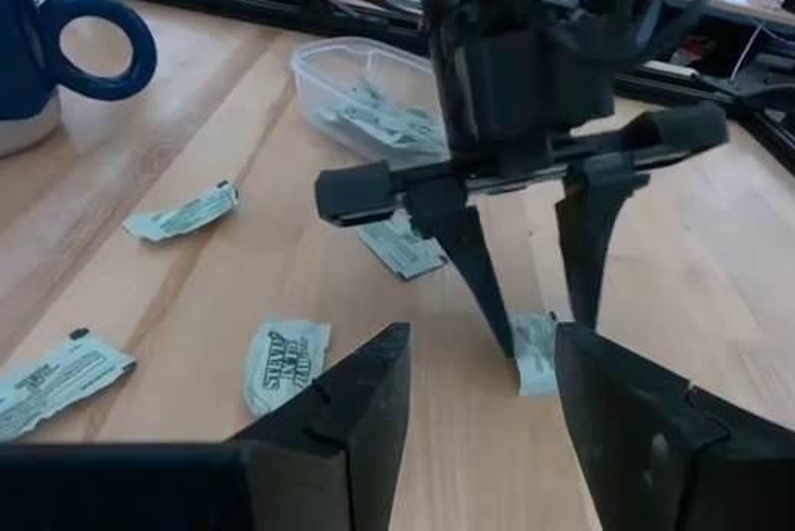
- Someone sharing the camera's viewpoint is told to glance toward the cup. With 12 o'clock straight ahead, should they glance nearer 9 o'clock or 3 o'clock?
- 9 o'clock
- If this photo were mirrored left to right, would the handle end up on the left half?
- no
